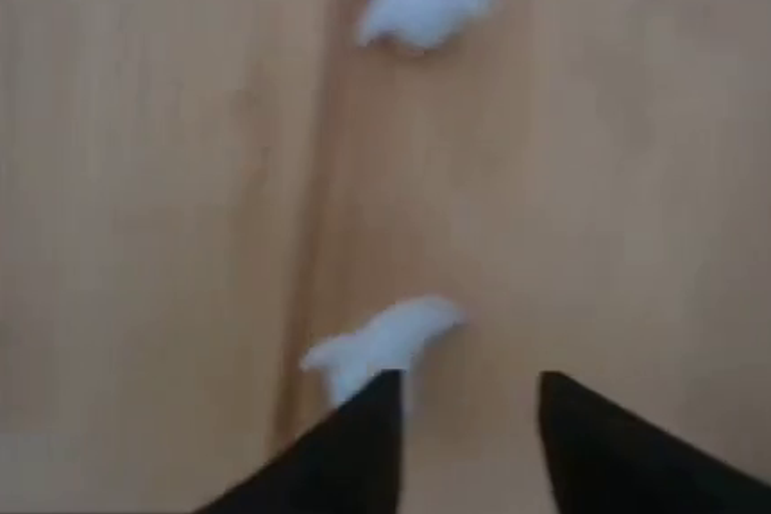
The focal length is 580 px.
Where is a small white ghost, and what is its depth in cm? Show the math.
Position in the image: (426, 4)
Edge pixels: (365, 12), (487, 12)
Span in the image = 487 - 365 = 122 px
Real span ≈ 2.6 cm
Distance = focal length × real span / span in the image = 580 × 2.6 / 122 = 12.4 cm
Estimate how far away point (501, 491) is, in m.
0.13
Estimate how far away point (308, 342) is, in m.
0.12
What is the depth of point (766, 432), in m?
0.14
